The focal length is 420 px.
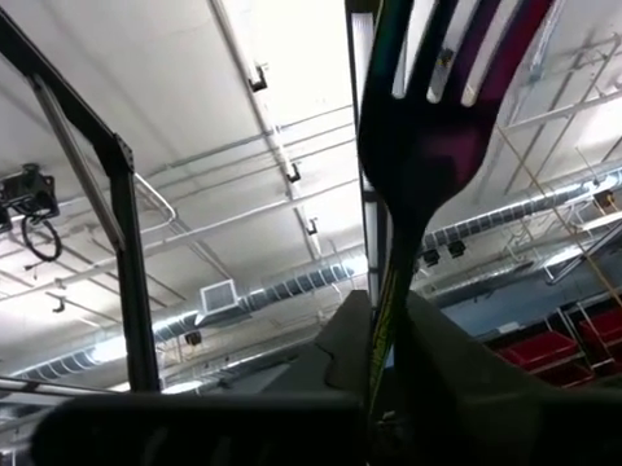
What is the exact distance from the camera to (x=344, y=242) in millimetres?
3867

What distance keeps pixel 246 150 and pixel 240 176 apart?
24.8 cm

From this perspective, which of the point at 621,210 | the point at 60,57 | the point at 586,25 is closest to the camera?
the point at 60,57

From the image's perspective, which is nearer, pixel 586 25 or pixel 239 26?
pixel 239 26

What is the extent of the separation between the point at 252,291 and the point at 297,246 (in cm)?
62.6

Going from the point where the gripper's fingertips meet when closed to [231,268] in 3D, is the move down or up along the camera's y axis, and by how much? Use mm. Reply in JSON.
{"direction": "down", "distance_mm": 301}

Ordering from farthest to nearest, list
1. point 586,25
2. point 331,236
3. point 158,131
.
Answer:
1. point 331,236
2. point 586,25
3. point 158,131

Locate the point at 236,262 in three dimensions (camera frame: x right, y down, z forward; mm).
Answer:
(-648, 257, 3723)

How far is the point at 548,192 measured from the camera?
12.857ft

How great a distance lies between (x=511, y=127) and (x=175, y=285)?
122.19 inches

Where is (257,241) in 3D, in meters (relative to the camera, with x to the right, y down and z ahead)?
(-0.441, 0.071, 3.514)

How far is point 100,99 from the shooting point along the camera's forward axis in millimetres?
2039

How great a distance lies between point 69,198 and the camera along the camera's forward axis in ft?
8.463

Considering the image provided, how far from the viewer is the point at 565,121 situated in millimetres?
3307

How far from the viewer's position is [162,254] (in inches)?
130.39

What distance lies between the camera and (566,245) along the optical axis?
4.447 meters

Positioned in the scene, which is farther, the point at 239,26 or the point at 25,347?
the point at 25,347

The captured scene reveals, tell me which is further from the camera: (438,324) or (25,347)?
(25,347)

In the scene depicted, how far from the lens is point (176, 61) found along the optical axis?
1.960 meters

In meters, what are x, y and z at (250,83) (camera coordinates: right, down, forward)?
(-0.302, -0.757, 2.136)

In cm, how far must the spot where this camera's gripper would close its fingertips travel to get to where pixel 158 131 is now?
240.8

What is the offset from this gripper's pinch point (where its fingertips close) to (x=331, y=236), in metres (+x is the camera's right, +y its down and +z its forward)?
(0.167, 0.011, 3.626)

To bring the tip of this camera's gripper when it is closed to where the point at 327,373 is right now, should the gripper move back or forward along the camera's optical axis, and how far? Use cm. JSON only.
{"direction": "back", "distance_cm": 4.6}

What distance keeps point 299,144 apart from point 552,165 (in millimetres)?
2637

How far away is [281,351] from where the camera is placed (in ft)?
15.487

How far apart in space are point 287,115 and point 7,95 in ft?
4.291

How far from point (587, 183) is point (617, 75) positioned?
3.778 ft
